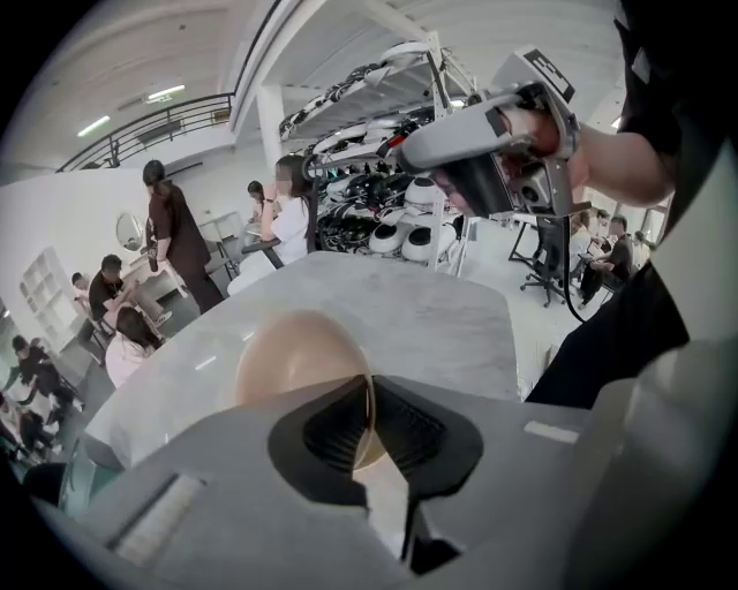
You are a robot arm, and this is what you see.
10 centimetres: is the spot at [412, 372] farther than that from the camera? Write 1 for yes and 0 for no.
1

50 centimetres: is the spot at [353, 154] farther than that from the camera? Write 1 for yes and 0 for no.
1

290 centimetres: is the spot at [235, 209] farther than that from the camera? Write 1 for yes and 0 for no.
1

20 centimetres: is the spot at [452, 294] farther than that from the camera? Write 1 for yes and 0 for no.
1

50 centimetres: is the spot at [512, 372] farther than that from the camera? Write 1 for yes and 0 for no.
0

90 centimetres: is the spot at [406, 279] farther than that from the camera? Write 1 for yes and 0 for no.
0

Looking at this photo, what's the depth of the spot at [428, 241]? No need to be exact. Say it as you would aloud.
One hundred six centimetres

